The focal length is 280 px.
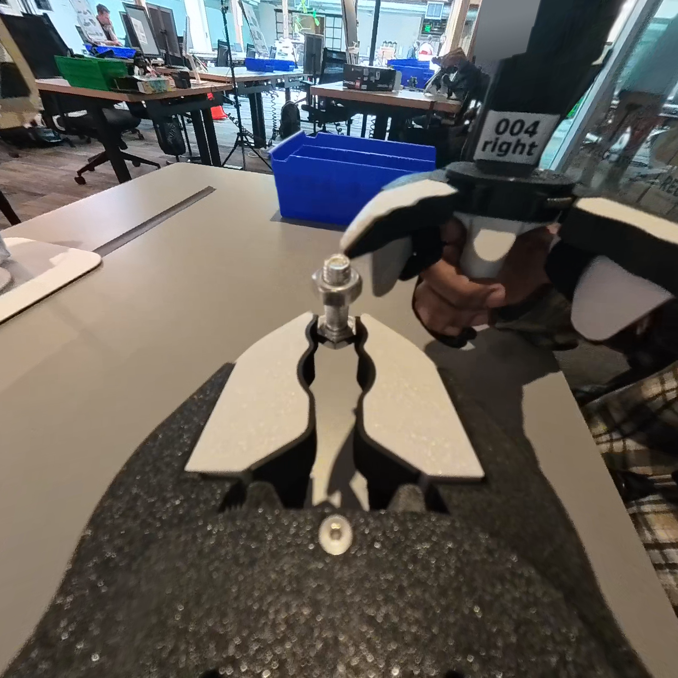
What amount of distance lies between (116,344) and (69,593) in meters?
0.30

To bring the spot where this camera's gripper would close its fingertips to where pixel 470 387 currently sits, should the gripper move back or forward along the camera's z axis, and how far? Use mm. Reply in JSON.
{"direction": "forward", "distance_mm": 129}

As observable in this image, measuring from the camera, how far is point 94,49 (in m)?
3.42

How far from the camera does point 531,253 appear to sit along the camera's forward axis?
19.3cm

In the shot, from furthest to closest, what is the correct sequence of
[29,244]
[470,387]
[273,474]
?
[29,244] → [470,387] → [273,474]

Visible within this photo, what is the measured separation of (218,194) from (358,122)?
495.5cm

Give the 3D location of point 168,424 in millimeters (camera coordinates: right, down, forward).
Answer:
(-43, 22, 72)

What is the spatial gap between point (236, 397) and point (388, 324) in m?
0.26

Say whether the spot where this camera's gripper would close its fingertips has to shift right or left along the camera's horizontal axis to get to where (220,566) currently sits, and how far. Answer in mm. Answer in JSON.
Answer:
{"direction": "left", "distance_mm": 18}

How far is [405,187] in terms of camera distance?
0.16m

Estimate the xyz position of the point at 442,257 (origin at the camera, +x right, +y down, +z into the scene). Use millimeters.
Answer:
(72, -57, 199)

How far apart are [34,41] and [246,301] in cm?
352.0

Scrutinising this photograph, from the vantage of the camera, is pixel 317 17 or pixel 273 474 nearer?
pixel 273 474

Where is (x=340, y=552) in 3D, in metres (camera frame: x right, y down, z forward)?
(0.000, 0.036, 0.048)

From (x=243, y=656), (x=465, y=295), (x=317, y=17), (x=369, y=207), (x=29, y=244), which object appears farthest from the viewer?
(x=317, y=17)

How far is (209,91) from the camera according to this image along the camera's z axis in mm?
2154

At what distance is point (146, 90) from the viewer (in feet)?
5.53

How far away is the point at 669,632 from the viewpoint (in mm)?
161

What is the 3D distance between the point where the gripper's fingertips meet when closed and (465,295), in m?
0.10

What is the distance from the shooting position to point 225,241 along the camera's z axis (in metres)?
0.44

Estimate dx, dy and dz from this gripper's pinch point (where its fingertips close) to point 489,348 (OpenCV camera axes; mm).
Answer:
(164, 20, 166)

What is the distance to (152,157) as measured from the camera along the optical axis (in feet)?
10.12

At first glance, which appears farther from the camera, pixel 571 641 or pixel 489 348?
pixel 489 348

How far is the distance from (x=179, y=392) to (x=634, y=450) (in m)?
0.40

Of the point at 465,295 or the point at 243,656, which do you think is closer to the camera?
the point at 243,656

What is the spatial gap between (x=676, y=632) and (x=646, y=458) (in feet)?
0.39

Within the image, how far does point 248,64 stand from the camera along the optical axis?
3301 mm
